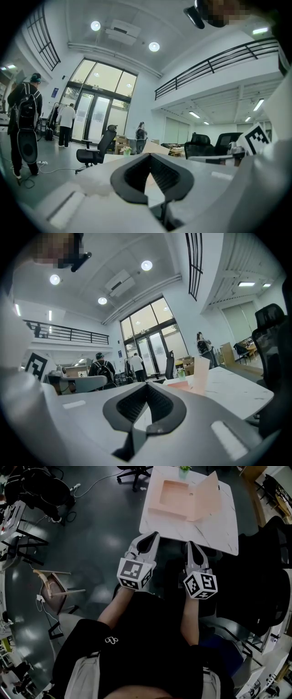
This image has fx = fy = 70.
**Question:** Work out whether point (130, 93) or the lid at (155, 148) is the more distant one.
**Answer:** point (130, 93)

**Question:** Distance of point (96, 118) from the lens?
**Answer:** 262 cm

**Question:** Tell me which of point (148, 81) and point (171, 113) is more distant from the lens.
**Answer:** point (171, 113)

